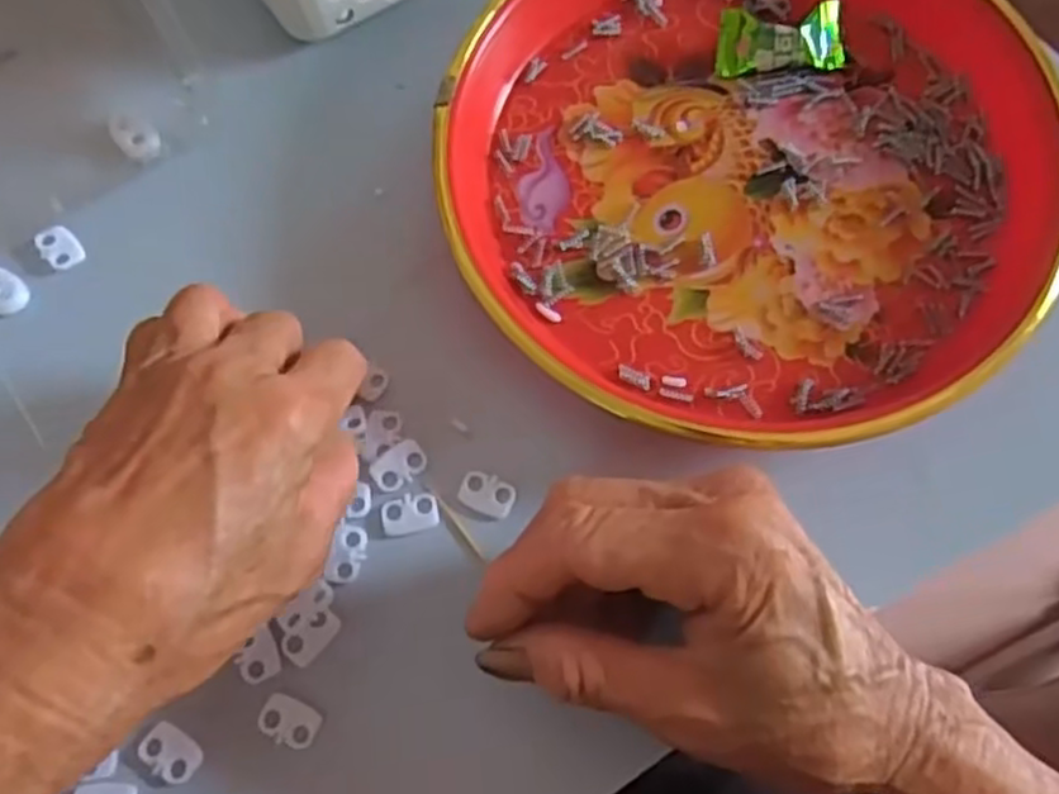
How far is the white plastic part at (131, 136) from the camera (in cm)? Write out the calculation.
Edges: (110, 137), (160, 137)
Real size ≈ 1.9 cm
Size in pixels = 160 − 110 = 50 px
Focal length ≈ 910 px
Distance = focal length × real size / size in pixels = 910 × 1.9 / 50 = 34.6 cm
